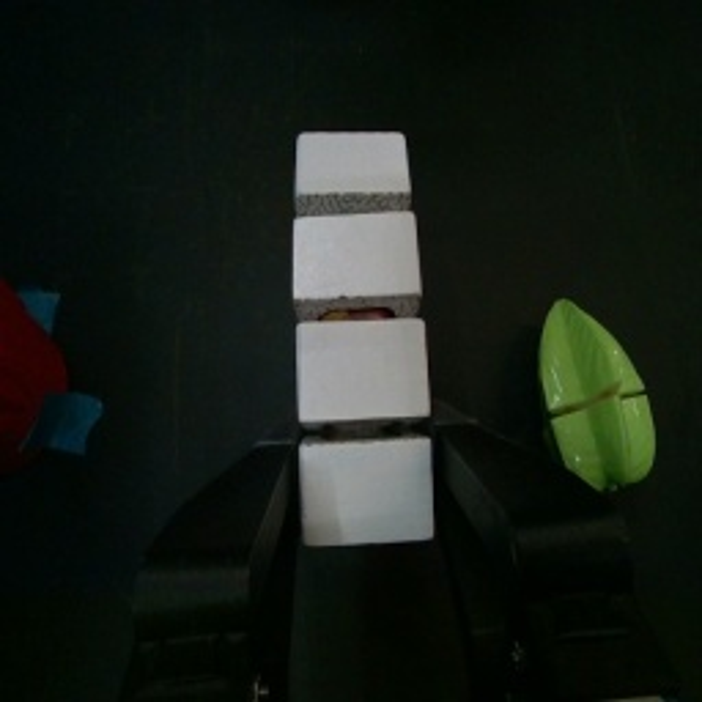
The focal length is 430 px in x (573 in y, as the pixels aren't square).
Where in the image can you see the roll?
[360, 344]

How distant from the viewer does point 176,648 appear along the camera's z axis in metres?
0.07

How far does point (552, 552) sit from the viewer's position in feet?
0.24

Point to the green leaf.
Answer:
(601,396)

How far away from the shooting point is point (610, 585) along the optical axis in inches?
2.87

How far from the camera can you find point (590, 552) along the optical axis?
0.07 meters

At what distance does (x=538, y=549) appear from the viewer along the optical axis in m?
0.07

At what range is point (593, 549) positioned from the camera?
0.07 metres

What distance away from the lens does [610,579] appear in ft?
0.24
